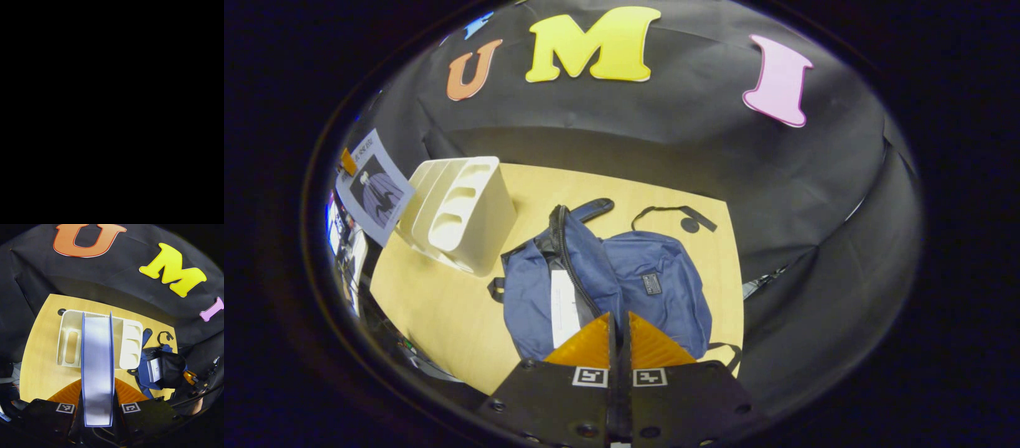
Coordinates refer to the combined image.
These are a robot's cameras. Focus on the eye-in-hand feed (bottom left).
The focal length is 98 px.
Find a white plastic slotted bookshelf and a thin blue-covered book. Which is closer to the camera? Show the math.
White plastic slotted bookshelf: at (131, 343), depth ≈ 38.6 cm
Thin blue-covered book: at (98, 364), depth ≈ 11.1 cm
Compare the depths: 11.1 < 38.6
Answer: thin blue-covered book
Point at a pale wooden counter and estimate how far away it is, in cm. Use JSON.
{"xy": [41, 370], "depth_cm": 38.4}
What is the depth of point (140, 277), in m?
0.368
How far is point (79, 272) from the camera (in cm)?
39.2
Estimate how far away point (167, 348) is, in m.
0.528
